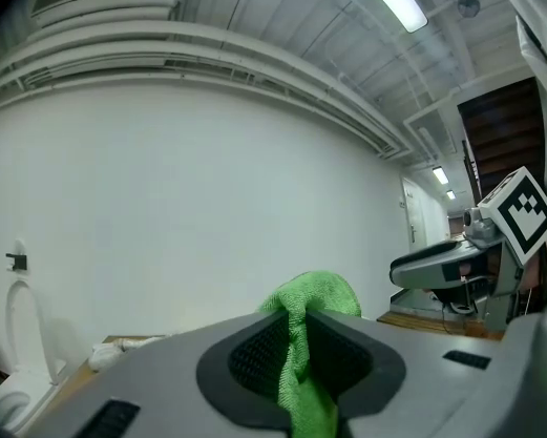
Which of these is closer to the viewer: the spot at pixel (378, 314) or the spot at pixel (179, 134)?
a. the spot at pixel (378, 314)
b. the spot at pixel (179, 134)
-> b.
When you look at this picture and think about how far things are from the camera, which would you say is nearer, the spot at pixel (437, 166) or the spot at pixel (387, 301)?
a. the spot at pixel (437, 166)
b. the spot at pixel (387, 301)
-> b.
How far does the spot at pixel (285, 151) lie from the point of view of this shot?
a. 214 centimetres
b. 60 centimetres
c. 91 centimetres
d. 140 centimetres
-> d.
